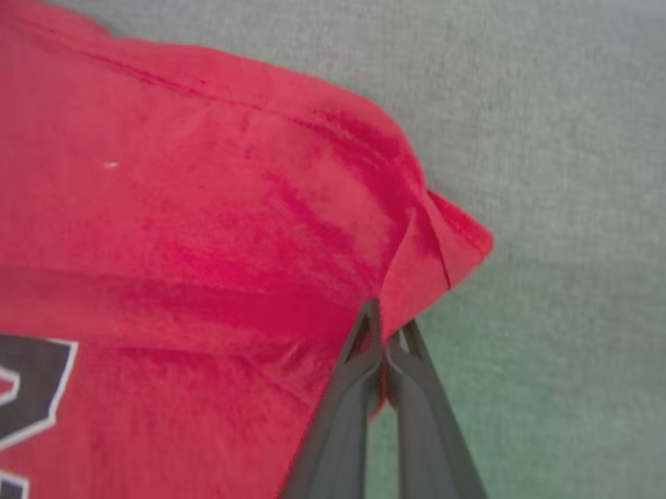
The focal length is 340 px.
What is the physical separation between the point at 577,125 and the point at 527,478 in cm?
16.4

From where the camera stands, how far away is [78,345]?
15.1 cm

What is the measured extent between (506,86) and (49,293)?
0.761ft

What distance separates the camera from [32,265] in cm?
16.5

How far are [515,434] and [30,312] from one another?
21.5 cm

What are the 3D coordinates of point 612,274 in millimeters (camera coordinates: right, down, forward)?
(128, 12, 141)

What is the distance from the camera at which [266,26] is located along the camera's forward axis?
0.175m

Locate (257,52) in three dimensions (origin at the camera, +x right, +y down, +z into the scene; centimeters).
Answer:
(-3.8, -9.8, 17.3)

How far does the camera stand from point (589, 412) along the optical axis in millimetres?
134

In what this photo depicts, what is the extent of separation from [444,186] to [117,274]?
0.152 metres

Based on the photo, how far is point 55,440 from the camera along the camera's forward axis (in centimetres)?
14.1

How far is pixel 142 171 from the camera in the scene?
16.9 cm

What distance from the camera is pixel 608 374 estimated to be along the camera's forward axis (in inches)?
5.33

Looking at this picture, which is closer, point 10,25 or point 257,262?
point 257,262

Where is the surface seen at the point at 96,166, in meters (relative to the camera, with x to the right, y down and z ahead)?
(-0.111, -0.039, 0.172)

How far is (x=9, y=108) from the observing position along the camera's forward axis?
0.580 feet

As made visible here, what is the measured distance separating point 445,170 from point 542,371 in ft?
0.325

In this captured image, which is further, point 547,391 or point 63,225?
point 63,225

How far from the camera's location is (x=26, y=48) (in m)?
0.182

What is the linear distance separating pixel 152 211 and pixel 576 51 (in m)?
0.224
